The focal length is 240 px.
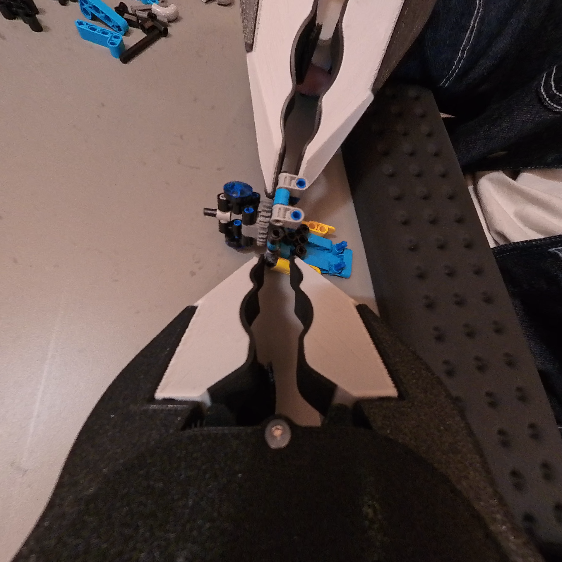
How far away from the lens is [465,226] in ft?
0.61

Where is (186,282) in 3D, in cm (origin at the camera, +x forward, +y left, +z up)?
(14.9, 6.0, -0.1)

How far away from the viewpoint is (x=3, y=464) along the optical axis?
10.6 cm

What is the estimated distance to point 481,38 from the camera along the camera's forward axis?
196mm

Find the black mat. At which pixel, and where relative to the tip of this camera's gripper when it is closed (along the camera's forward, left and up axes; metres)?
[441, 243], offset (0.025, -0.121, 0.014)

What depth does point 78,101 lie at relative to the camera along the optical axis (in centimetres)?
16.5

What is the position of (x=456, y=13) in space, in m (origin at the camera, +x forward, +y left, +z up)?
(0.188, -0.139, 0.213)

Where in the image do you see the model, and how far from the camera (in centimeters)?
(261, 222), 13.2 centimeters

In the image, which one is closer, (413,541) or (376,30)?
(413,541)

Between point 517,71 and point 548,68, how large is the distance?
0.067 feet

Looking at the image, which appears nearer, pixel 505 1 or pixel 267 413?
pixel 267 413

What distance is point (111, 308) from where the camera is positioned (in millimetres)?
135

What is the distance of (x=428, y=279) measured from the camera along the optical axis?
16.8cm

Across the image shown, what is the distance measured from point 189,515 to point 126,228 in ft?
0.51

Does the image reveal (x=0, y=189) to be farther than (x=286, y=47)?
Yes

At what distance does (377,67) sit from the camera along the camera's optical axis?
113 millimetres

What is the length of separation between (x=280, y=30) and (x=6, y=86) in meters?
0.19

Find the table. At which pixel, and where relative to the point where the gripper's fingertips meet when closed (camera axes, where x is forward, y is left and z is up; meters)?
[121, 182], offset (0.004, 0.106, 0.051)

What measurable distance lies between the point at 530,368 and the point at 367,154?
0.639 ft

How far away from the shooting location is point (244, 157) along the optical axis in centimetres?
18.7
